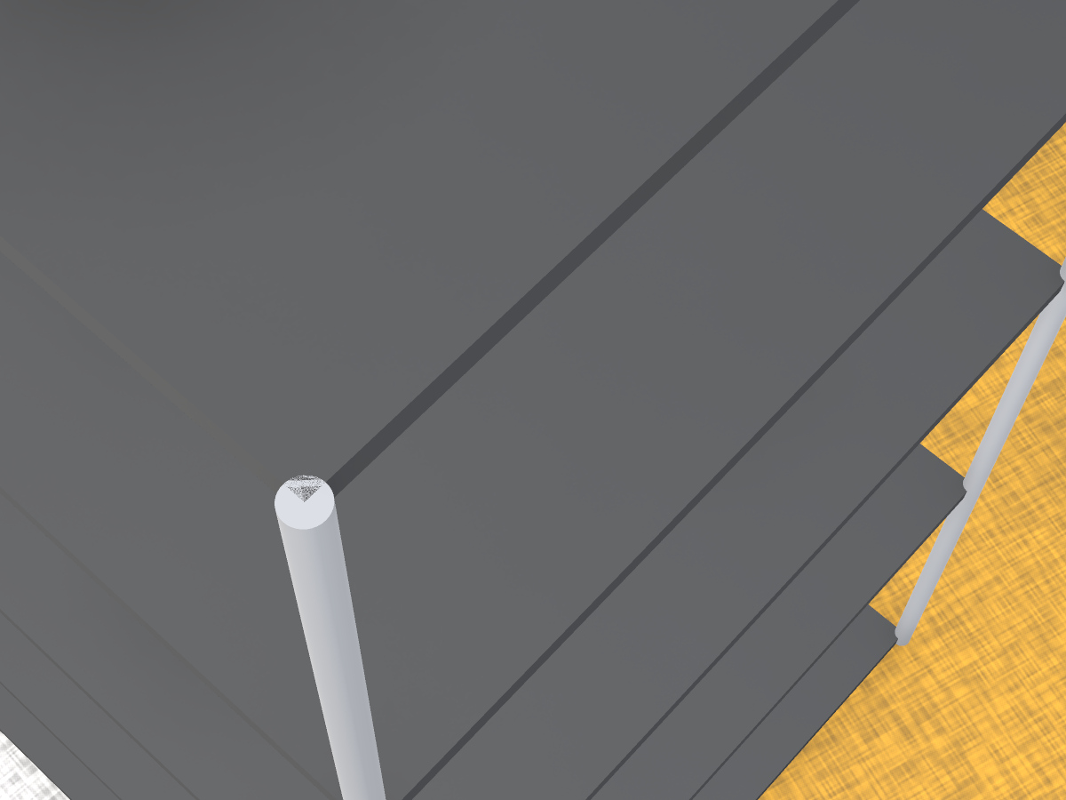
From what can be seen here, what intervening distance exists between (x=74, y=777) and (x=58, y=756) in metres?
0.013

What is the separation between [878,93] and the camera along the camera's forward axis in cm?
51.4

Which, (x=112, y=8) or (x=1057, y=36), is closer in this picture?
(x=112, y=8)

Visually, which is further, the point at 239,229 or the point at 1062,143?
the point at 1062,143

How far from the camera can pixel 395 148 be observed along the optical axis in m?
0.311

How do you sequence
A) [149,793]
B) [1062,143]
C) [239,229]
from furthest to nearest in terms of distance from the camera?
[1062,143] > [149,793] > [239,229]

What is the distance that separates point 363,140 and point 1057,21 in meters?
0.271

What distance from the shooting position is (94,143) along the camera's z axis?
31.1cm

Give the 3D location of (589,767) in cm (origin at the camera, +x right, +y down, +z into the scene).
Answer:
(1.6, 10.6, 60.1)

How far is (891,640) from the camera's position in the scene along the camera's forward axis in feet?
3.162

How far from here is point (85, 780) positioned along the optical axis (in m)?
0.929

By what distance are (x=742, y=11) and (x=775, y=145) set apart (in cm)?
18.5

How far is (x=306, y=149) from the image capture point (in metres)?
0.311

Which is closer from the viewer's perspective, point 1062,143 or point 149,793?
point 149,793

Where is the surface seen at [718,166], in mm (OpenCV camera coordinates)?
(45, -56, 503)

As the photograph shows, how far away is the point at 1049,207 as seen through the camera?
1.084 metres

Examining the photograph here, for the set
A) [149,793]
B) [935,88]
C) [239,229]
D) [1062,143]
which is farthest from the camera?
[1062,143]

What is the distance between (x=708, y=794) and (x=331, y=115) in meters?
0.662

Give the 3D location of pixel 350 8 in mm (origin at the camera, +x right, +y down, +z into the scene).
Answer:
(-28, -60, 323)

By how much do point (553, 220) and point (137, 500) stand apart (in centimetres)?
18.6

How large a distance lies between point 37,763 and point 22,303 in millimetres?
495

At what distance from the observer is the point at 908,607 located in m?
0.935

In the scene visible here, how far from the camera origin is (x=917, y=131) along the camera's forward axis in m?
0.509
